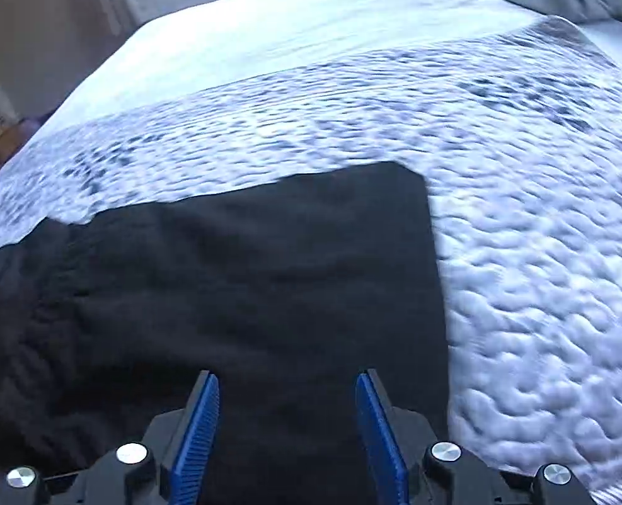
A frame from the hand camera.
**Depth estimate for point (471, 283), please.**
~0.236 metres

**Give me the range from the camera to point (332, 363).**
~0.179 metres

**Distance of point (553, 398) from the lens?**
~0.176 metres

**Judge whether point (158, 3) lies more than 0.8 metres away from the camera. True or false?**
True

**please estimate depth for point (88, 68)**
~1.907 metres

